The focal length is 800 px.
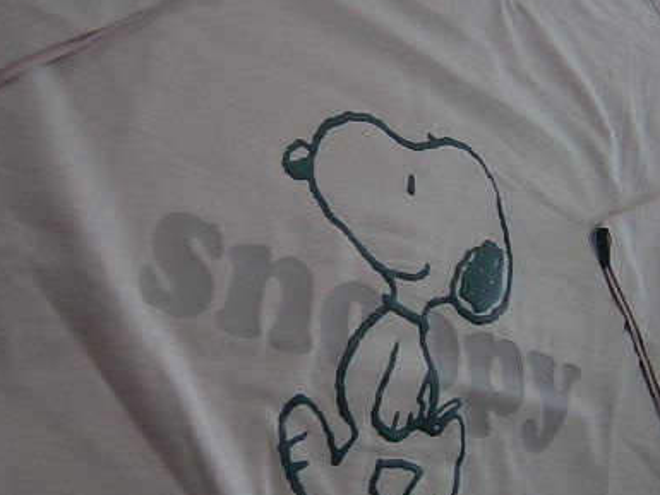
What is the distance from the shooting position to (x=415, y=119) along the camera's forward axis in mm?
342

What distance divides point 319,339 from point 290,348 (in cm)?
1.3

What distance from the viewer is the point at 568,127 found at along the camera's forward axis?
0.401 m

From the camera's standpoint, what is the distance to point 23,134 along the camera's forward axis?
24.5cm

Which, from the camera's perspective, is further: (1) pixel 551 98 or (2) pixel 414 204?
(1) pixel 551 98

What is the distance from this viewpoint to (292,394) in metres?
0.281

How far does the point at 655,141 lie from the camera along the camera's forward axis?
0.444 metres

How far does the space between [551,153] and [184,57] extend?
7.58 inches

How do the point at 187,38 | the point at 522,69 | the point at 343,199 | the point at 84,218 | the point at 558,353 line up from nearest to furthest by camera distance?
the point at 84,218 → the point at 187,38 → the point at 343,199 → the point at 558,353 → the point at 522,69

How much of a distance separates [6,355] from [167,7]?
5.11 inches

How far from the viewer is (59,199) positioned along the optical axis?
0.247m

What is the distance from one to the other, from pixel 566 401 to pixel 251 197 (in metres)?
0.179

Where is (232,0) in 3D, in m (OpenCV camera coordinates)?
(-0.036, -0.091, 0.298)

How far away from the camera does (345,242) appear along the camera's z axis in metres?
0.307

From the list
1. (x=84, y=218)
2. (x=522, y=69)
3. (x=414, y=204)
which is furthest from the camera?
(x=522, y=69)

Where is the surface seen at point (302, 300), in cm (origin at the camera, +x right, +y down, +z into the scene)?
(-1.0, 1.9, 29.1)

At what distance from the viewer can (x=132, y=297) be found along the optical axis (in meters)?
0.254

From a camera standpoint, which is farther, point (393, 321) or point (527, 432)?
point (527, 432)

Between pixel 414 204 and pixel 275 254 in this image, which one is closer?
pixel 275 254

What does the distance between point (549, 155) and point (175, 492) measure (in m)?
0.241

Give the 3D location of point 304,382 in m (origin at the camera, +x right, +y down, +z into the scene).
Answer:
(-0.009, 0.048, 0.284)

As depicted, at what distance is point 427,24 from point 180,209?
154 mm

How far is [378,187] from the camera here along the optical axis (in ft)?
1.056
